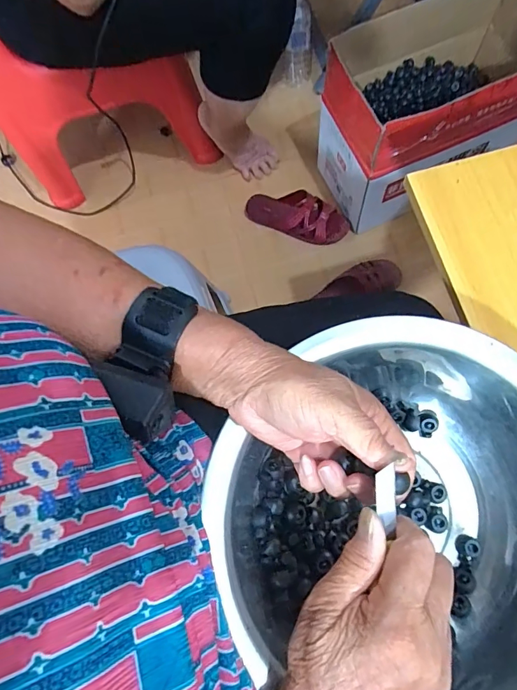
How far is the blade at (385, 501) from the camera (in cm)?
24.3
